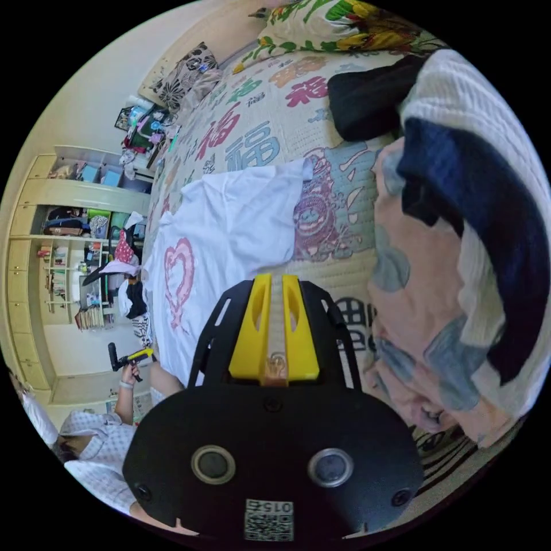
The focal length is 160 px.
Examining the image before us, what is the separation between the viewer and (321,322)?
7.9cm

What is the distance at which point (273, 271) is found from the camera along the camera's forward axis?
22.5 cm

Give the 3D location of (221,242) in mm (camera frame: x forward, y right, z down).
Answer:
(290, -105, -72)

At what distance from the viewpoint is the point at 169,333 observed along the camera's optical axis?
48.4cm

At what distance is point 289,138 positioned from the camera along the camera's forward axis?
8.12 inches

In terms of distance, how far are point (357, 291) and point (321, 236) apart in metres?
0.077

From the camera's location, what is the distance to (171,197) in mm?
512

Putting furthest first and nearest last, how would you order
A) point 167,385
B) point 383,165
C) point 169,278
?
point 167,385 → point 169,278 → point 383,165

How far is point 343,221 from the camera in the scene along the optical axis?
0.172 metres

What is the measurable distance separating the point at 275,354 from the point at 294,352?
6.88 inches

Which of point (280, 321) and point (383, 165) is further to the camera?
point (280, 321)

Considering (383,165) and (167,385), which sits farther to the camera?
(167,385)

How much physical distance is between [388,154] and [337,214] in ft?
0.295

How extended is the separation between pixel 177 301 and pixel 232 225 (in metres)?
0.295

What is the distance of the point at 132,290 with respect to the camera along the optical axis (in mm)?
660

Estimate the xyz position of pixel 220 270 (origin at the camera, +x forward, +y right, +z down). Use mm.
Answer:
(290, -105, -19)

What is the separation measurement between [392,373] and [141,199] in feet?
10.499

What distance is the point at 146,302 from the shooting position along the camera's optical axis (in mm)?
711

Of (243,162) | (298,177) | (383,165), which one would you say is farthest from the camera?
(243,162)

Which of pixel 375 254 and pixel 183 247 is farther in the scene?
pixel 183 247

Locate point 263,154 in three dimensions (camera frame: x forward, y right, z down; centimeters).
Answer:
(23.5, -2.4, -22.4)

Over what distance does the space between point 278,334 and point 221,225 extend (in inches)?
8.82

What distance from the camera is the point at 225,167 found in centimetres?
29.5
